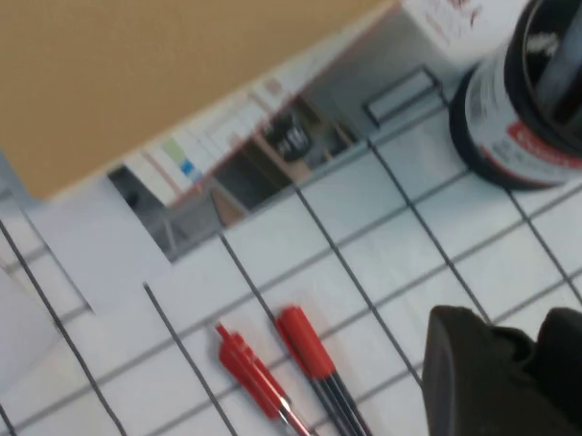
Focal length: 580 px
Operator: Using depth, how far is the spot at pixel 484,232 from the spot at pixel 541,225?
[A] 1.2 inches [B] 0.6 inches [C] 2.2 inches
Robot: [A]
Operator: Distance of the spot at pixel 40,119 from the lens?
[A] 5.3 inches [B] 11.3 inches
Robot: [B]
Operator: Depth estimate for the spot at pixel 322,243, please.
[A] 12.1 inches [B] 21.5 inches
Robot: [A]
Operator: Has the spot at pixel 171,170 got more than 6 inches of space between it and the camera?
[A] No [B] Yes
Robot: [B]
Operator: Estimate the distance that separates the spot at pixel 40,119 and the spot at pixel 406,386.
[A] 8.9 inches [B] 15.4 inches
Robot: [A]
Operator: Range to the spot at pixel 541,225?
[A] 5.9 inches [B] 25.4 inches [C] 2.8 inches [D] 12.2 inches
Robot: [D]
